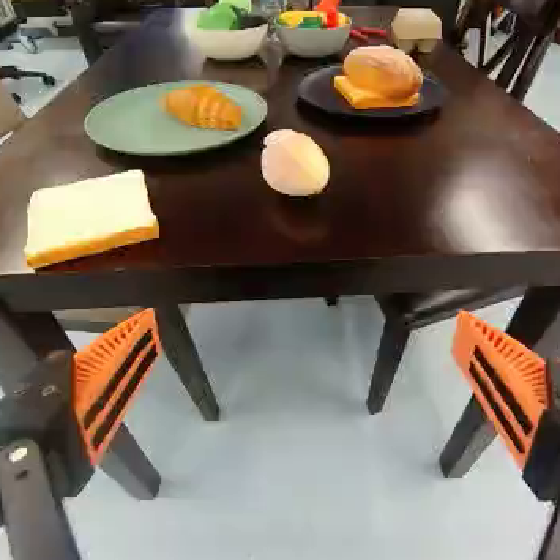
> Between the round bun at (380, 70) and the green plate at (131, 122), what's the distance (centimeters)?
Approximately 37 cm.
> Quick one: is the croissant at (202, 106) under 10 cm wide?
Yes.
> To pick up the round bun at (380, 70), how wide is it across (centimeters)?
Approximately 7 cm.
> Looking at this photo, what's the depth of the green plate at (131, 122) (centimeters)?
Approximately 55 cm.
